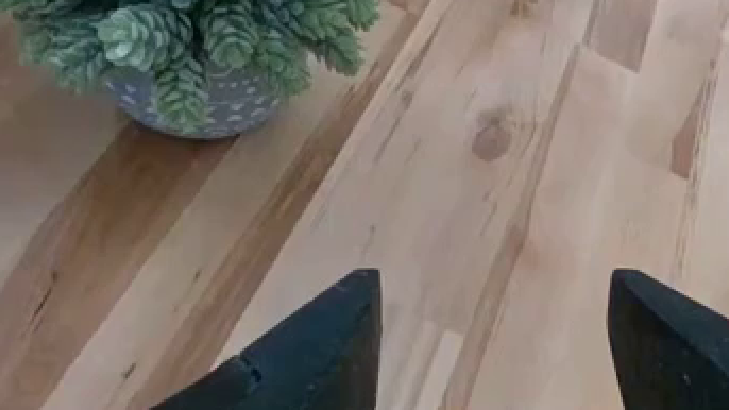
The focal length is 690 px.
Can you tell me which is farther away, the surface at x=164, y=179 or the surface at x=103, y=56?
surface at x=164, y=179
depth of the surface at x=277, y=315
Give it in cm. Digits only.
29
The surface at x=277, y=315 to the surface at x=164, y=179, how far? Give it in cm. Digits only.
8
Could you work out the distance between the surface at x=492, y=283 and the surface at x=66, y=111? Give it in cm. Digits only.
20
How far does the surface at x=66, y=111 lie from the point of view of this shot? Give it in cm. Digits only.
32
